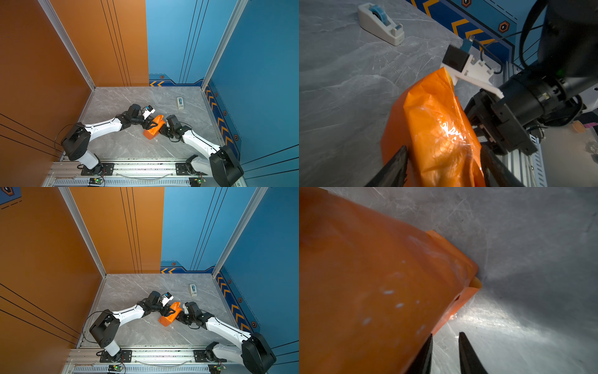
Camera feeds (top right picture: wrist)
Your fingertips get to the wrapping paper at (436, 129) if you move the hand 1cm to the left, 2cm up and 1cm forward.
